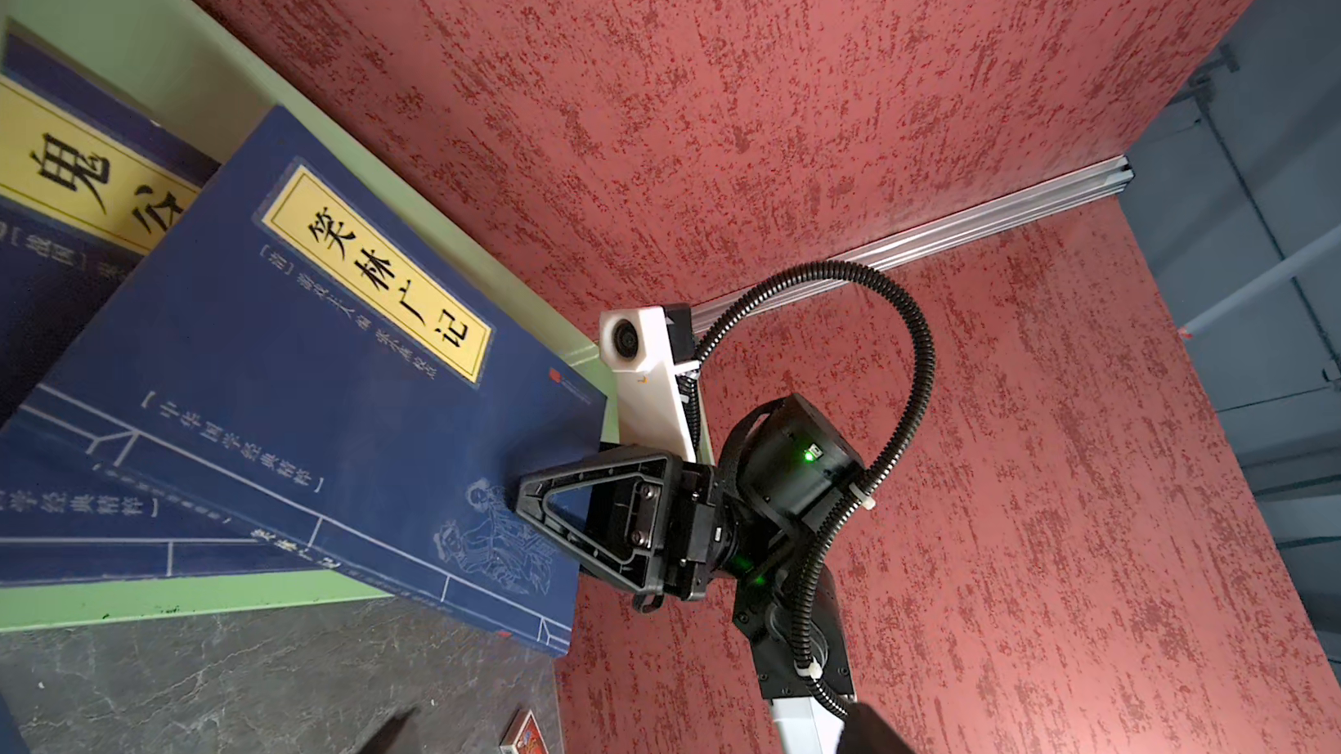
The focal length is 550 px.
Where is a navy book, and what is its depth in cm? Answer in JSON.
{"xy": [296, 379], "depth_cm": 18.0}
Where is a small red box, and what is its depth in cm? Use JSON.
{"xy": [525, 751], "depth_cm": 71.9}
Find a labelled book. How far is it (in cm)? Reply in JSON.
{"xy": [105, 195], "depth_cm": 16.6}
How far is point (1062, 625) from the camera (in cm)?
70.5
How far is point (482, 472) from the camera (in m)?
0.23
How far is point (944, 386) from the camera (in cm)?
80.2
